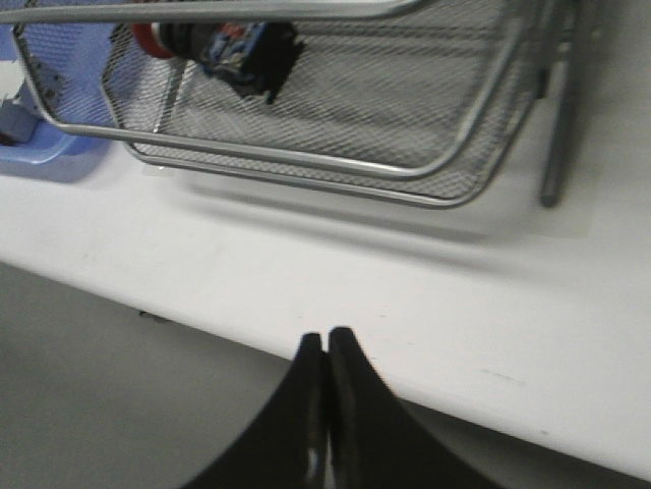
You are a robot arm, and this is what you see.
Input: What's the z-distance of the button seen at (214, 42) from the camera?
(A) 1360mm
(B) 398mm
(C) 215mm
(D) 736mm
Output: C
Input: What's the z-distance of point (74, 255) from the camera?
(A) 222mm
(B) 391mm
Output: B
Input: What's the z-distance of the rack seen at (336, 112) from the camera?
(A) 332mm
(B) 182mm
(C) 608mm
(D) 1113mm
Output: A
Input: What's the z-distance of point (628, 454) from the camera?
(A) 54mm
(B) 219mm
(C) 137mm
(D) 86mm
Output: B
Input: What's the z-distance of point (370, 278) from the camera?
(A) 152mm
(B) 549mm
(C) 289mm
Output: C
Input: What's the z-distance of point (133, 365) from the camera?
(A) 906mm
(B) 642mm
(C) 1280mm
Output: C
